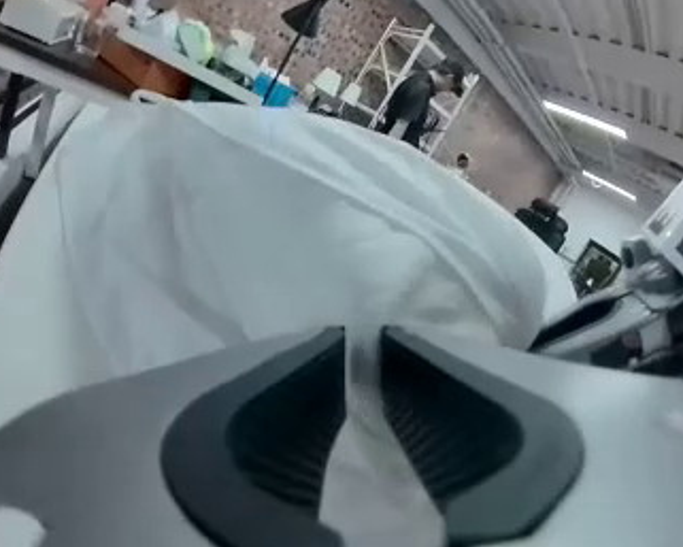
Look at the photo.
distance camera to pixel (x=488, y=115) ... 14 ft
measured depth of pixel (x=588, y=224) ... 17 ft
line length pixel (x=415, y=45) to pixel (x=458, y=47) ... 4 ft
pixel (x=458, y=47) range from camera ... 10 ft
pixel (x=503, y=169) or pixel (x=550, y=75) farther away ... Pixel (x=503, y=169)
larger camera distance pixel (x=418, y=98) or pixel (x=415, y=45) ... Pixel (x=415, y=45)
